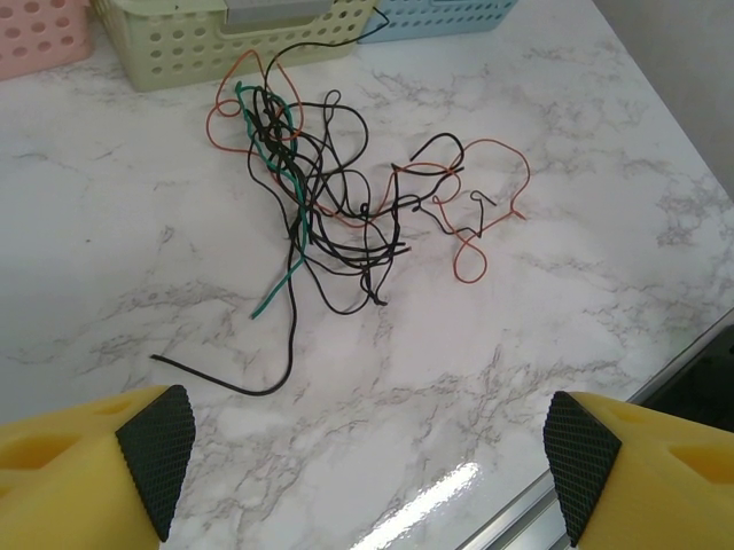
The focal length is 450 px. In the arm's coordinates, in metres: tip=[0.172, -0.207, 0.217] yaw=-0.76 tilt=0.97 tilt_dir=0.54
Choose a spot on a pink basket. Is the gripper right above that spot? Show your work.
Pink basket: at (44, 34)
Going straight down, the gripper lands at: (247, 446)
Offset right in the image: about -0.162 m
Offset up in the image: about 0.240 m
Image right, in the arm's axes = (cos(yaw), sin(yaw)) = (cos(-0.76), sin(-0.76)) = (0.725, -0.689)
Image up, in the arm's axes = (-sin(yaw), cos(yaw)) = (0.689, 0.725)
Move = offset right * image right + offset up * image up = -0.162 * (0.725, -0.689) + 0.240 * (0.689, 0.725) = (0.048, 0.286) m
Goal = tip + move = (0.172, -0.207) + (0.048, 0.286) = (0.220, 0.079) m
Distance to move = sqrt(0.048^2 + 0.286^2) = 0.290 m
Lined up (within 0.02 m)? 0.290 >= 0.02, so no
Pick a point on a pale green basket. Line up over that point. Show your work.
Pale green basket: at (172, 42)
Going straight down, the gripper lands at: (247, 446)
Offset right in the image: about -0.086 m
Offset up in the image: about 0.246 m
Image right, in the arm's axes = (cos(yaw), sin(yaw)) = (cos(-0.76), sin(-0.76)) = (0.725, -0.689)
Image up, in the arm's axes = (-sin(yaw), cos(yaw)) = (0.689, 0.725)
Move = offset right * image right + offset up * image up = -0.086 * (0.725, -0.689) + 0.246 * (0.689, 0.725) = (0.107, 0.238) m
Goal = tip + move = (0.172, -0.207) + (0.107, 0.238) = (0.279, 0.031) m
Distance to move = sqrt(0.107^2 + 0.238^2) = 0.261 m
Lined up already (within 0.02 m)? 0.261 >= 0.02, so no
